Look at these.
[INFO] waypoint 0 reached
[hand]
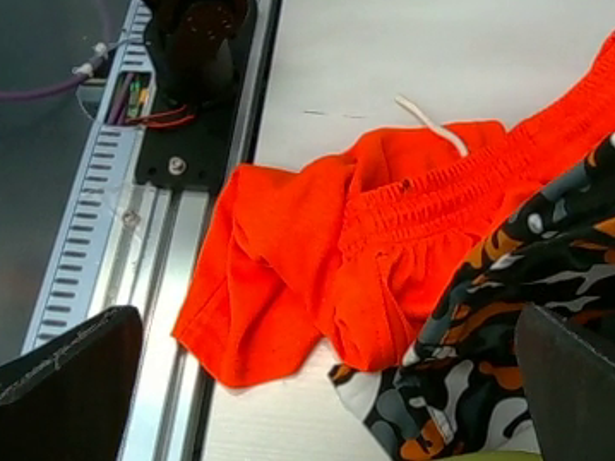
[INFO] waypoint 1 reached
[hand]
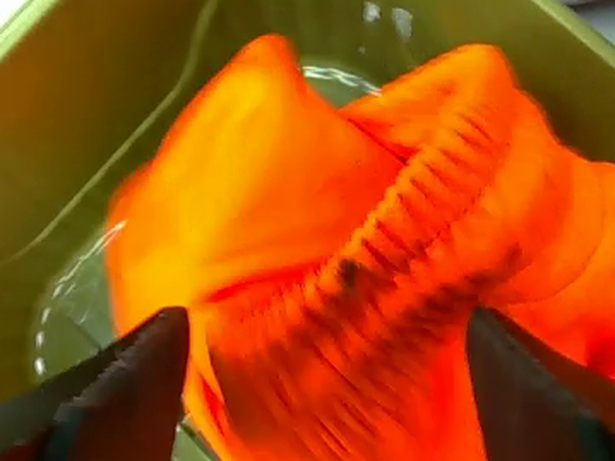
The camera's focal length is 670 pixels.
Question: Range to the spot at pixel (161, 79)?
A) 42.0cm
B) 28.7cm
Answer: B

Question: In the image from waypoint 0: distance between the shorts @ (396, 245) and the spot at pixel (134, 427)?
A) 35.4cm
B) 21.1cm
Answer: B

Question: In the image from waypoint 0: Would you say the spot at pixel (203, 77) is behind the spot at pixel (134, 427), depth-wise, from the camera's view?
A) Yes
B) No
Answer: A

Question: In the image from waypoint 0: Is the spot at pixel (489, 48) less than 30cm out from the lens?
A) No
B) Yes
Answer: A

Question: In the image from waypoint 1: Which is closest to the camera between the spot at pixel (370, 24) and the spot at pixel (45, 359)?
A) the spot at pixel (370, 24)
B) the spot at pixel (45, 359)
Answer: A

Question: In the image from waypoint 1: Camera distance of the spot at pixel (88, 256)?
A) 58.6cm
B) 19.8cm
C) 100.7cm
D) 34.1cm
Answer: D

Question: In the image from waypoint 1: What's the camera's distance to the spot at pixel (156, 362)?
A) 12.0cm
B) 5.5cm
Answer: A

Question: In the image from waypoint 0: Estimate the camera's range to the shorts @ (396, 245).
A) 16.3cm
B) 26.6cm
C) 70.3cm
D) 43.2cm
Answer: D

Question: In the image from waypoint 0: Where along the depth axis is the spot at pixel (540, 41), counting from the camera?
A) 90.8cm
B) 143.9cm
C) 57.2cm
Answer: C

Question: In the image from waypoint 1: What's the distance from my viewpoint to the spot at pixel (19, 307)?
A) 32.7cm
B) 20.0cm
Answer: A

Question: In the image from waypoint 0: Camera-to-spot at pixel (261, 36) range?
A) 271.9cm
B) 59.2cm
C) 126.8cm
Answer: B

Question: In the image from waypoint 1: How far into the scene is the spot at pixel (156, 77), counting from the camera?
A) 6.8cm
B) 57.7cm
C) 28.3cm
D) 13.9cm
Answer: C

